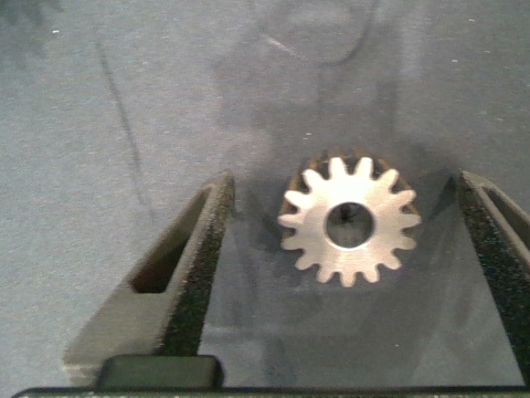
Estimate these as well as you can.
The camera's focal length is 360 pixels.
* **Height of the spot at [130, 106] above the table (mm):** 0
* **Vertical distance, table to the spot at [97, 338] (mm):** 71
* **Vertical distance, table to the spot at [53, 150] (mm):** 0
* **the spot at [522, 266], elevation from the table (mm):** 50
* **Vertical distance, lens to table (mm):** 124
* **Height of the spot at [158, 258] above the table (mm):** 47
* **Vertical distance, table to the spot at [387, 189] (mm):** 23
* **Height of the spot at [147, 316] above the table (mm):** 65
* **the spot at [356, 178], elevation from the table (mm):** 23
